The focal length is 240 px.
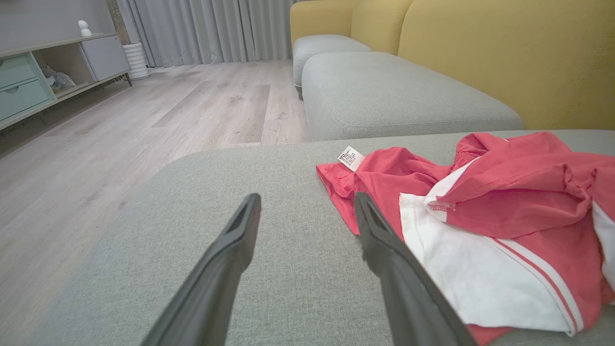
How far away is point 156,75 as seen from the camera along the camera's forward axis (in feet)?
9.201

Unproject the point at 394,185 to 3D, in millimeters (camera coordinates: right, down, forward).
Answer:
(99, 3, 265)

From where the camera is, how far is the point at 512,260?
204 millimetres

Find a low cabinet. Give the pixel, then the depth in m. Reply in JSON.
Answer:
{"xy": [47, 71], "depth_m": 1.701}

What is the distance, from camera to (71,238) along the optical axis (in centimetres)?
75.7

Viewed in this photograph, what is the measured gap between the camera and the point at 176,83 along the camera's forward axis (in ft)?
7.926

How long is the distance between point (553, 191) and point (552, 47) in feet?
2.234

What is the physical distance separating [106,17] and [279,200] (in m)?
3.481

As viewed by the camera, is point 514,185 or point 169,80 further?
point 169,80

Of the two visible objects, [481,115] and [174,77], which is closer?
[481,115]

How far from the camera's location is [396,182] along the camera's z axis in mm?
266

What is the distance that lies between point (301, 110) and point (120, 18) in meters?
2.426

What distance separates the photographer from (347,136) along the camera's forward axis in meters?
0.609

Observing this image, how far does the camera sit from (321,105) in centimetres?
78.9

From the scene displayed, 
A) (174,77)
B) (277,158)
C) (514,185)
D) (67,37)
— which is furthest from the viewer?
(174,77)

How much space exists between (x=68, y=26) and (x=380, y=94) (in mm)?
2953

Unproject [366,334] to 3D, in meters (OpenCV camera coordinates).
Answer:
(0.046, 0.118, 0.180)

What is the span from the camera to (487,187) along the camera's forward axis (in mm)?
213
